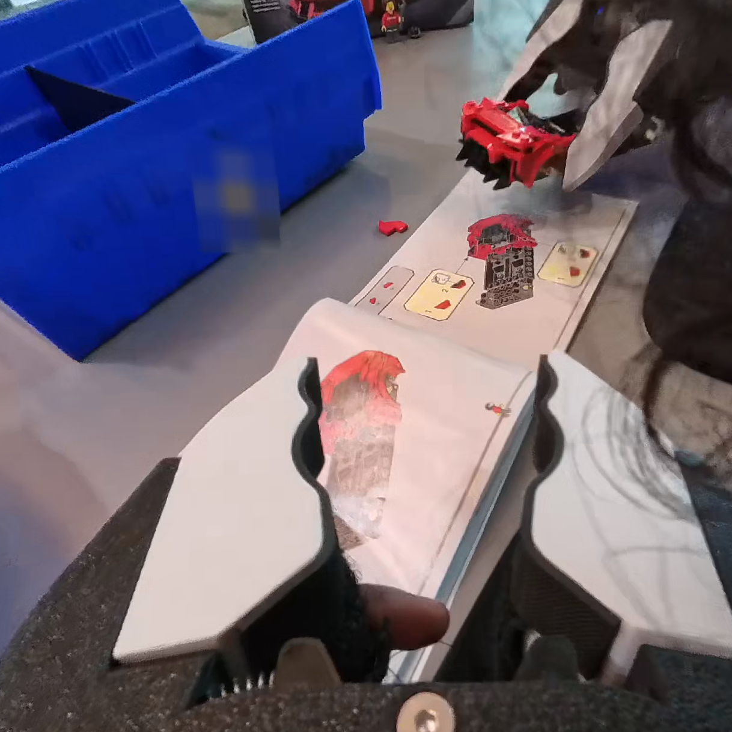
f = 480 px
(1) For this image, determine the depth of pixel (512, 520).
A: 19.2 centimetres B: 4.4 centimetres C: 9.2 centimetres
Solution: A: 19.2 centimetres
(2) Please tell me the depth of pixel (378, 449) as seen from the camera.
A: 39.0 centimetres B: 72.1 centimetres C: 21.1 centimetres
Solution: C: 21.1 centimetres
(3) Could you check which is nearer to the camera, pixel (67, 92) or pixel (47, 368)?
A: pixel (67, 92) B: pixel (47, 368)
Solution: B: pixel (47, 368)
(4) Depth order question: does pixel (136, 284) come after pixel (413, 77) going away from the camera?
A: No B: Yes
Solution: A: No
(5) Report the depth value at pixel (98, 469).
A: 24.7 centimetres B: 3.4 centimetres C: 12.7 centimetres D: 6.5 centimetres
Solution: A: 24.7 centimetres
